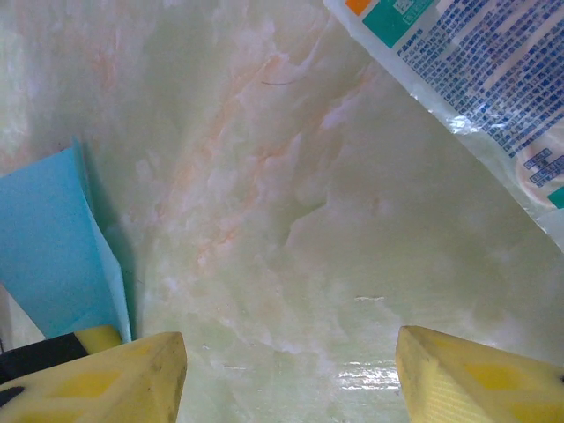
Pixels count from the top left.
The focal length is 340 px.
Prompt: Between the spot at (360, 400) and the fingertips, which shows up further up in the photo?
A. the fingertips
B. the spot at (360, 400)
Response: A

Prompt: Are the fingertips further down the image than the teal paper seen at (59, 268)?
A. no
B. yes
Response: B

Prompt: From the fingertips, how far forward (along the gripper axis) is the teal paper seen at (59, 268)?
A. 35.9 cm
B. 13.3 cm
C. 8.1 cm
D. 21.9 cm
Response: B

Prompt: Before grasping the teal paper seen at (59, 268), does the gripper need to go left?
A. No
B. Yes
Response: B

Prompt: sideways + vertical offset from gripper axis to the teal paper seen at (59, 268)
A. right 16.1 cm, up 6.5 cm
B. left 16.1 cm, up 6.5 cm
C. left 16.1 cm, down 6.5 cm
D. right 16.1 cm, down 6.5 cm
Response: C

